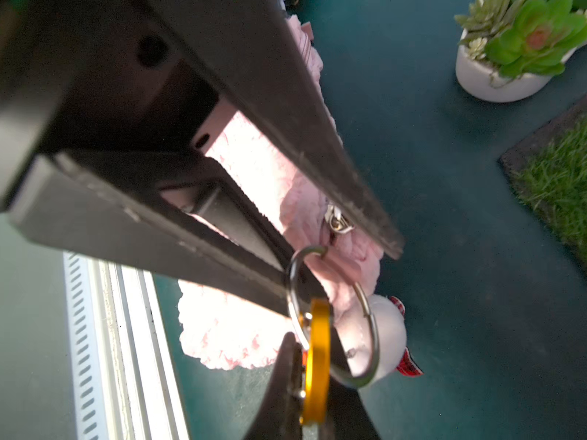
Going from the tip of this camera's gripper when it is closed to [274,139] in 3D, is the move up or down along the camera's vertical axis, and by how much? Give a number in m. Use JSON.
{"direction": "up", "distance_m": 0.065}

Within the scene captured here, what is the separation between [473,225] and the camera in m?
0.209

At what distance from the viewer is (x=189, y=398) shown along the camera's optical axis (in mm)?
254

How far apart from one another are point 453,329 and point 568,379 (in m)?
0.070

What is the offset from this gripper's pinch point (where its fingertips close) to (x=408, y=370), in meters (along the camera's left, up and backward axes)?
(-0.090, -0.064, -0.102)

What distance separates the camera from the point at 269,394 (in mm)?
71

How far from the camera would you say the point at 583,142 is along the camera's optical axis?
0.633 ft

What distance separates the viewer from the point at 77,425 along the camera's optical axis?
0.287 meters

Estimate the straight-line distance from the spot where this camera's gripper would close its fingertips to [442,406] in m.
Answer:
0.165

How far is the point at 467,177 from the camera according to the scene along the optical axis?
0.220 metres

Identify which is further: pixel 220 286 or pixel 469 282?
pixel 469 282

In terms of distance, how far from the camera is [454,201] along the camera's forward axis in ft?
0.717

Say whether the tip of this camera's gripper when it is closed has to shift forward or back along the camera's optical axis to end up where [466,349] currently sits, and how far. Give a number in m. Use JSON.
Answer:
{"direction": "forward", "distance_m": 0.094}

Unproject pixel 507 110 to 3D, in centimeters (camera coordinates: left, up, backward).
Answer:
(-19.9, 9.5, -22.2)

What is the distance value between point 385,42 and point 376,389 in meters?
0.335

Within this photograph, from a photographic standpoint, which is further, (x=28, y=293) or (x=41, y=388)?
(x=28, y=293)

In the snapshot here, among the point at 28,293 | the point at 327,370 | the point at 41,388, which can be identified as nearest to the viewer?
the point at 327,370

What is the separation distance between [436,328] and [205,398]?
0.222 meters

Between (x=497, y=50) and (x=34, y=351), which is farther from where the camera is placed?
(x=34, y=351)

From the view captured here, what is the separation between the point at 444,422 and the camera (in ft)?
0.609

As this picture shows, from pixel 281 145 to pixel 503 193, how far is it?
234 mm

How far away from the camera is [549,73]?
17.5cm

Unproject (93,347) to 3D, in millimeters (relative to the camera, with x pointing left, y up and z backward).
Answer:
(241, -143, -308)

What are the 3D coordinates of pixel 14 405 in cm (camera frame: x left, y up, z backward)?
(34.7, -21.5, -32.3)

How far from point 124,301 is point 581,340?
1.414 ft

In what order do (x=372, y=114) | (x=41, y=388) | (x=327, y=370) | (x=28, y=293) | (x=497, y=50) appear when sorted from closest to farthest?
(x=327, y=370) → (x=497, y=50) → (x=372, y=114) → (x=41, y=388) → (x=28, y=293)

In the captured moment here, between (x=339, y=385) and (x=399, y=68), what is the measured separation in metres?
0.300
